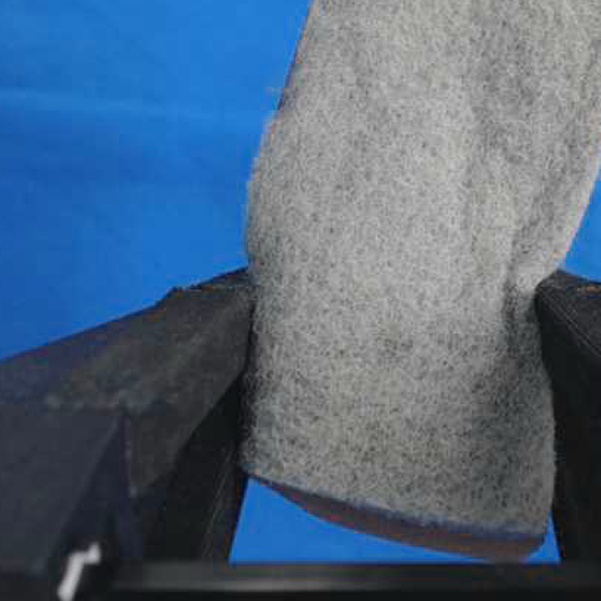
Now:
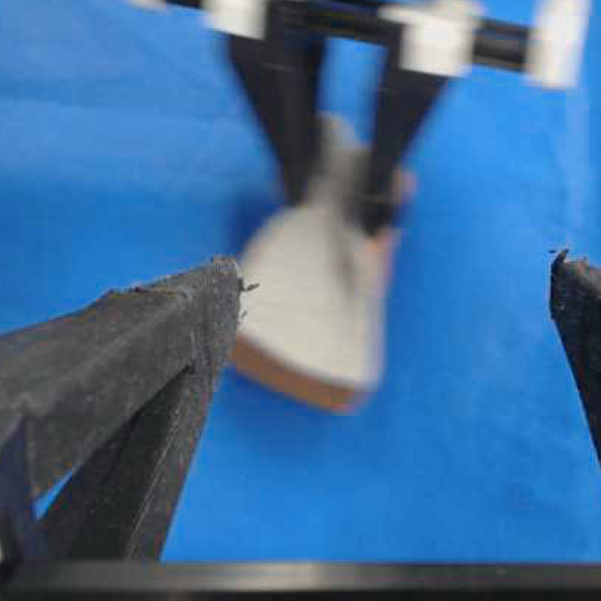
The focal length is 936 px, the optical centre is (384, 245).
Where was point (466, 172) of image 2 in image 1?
hidden
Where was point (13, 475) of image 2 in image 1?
on the gripper
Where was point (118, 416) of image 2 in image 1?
on the gripper
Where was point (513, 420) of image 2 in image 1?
hidden
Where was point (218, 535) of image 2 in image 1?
out of view
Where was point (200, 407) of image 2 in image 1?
on the gripper
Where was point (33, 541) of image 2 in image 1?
on the gripper
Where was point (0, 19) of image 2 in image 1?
out of view
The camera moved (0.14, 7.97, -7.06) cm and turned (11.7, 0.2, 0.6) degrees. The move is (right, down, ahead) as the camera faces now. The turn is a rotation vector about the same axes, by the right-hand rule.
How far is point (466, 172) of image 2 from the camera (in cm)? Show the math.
In image 1: hidden, so can't triangulate
Depth by eye ~ 40.8 cm
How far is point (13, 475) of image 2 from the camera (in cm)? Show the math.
In image 1: it moves with the camera, so can't triangulate
Depth by eye ~ 9.0 cm
